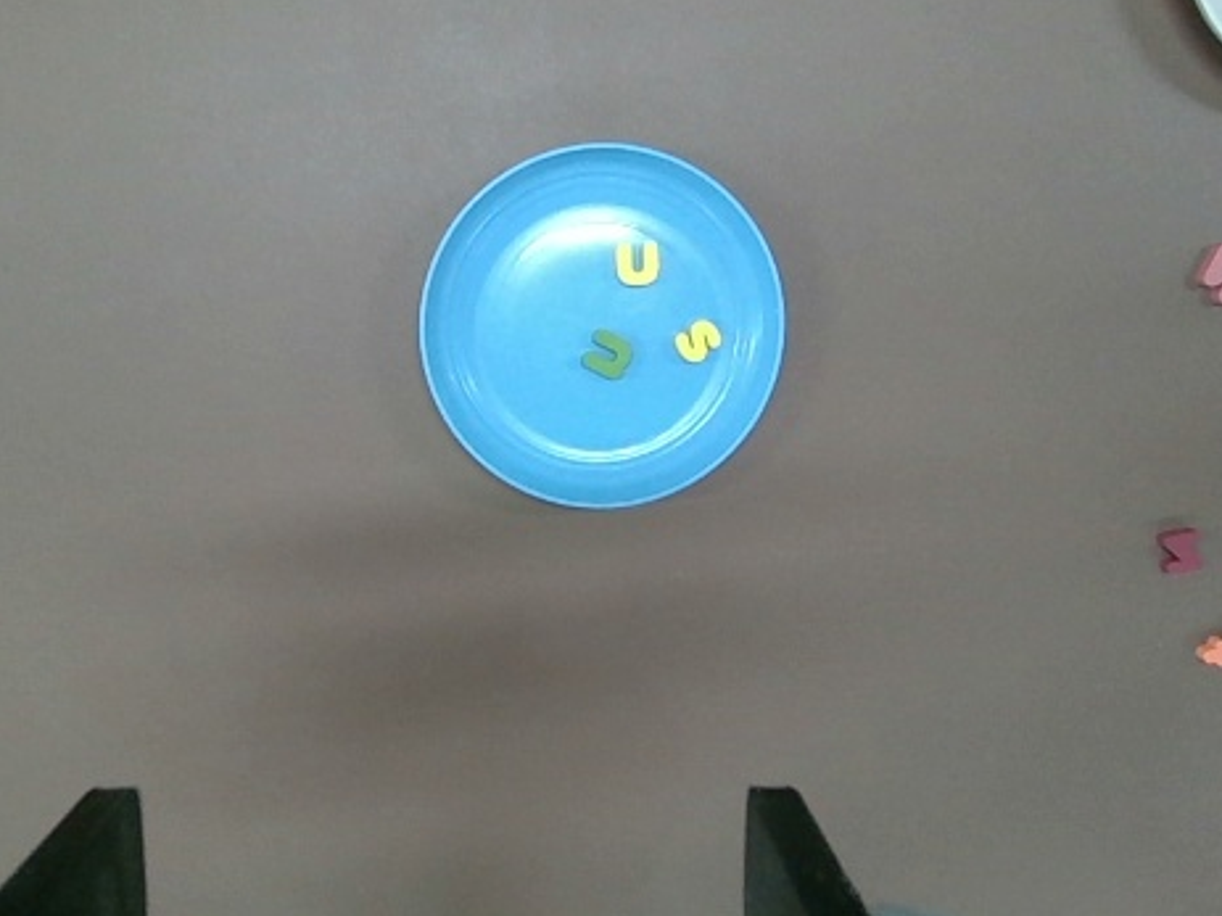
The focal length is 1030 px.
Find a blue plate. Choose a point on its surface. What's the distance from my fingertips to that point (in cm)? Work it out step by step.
Where the fingertips would meet: pixel (448, 810), depth ≈ 16.4 cm
Blue plate: pixel (534, 418), depth ≈ 57.7 cm
Forward = object depth − fingertip depth = 57.7 − 16.4 = 41.3 cm
Right of the fingertips ≈ 2.3 cm
Down from the fingertips ≈ -6.5 cm
Distance = √(forward² + right² + down²) = √(41.3² + 2.3² + (-6.5)²) = 41.9 cm
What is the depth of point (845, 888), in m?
0.12
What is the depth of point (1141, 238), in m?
0.57
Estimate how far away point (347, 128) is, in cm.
56.1
